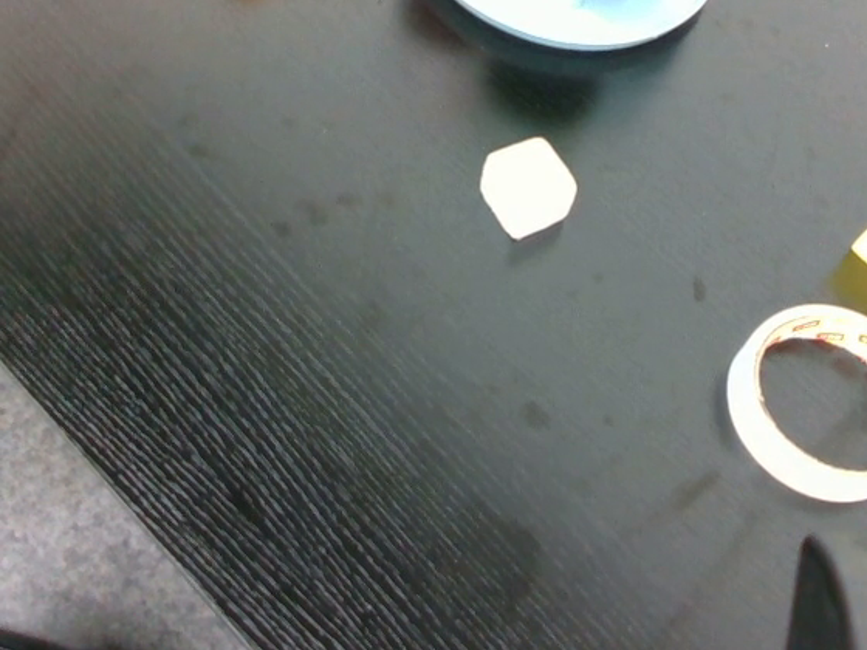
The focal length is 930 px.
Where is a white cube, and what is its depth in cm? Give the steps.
Position in the image: (527, 188)
Endpoints: (508, 147), (548, 227)
Size in the image = sqrt((548 - 508)^2 + (227 - 147)^2) = 89 px
Real size: about 4.4 cm
Depth = focal length * real size / size in the image = 930 * 4.4 / 89 = 46.0 cm
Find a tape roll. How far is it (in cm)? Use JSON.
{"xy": [832, 403], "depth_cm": 44.9}
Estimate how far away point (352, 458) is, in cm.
39.5
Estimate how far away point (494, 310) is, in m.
0.44
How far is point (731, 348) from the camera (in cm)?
45.3
